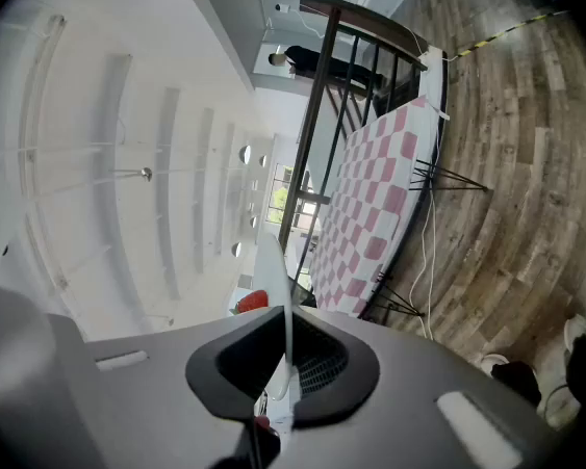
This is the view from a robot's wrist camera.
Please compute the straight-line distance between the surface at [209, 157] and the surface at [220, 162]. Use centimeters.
57.7 cm
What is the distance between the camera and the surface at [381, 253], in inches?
20.0 in
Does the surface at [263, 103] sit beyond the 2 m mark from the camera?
yes
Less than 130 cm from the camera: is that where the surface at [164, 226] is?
no
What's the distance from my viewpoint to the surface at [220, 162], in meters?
4.638 m
